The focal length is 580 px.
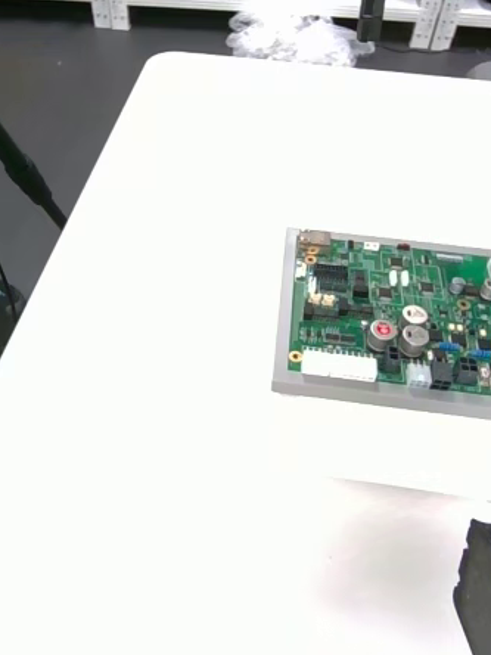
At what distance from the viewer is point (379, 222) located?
74.2cm

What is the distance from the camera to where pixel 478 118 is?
3.005ft

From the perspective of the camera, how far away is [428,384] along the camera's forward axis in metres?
0.409

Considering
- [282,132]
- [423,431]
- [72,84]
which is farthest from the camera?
[72,84]

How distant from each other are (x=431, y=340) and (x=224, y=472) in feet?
0.707

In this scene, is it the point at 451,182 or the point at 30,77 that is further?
the point at 30,77

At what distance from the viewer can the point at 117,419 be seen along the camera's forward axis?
551 millimetres

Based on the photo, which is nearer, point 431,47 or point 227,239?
point 227,239

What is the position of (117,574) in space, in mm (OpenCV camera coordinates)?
(-102, 194, 467)

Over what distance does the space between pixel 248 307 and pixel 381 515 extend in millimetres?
253

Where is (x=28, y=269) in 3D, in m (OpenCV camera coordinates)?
(-0.606, -0.164, 1.586)

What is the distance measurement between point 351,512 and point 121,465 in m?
0.204

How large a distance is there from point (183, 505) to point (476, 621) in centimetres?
42.7

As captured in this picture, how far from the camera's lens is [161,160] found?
805mm

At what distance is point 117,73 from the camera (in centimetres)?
221.7

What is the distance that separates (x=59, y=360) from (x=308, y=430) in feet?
0.849

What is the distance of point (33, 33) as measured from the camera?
2.405 meters

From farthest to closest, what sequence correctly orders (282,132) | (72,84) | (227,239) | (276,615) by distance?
(72,84) > (282,132) > (227,239) > (276,615)

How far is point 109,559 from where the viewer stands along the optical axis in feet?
1.555

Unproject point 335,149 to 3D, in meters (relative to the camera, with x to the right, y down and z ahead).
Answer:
(0.132, -0.263, 0.841)

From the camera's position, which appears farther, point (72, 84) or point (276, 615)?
point (72, 84)

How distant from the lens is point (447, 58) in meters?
2.285

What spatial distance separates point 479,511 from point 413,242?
9.37 inches
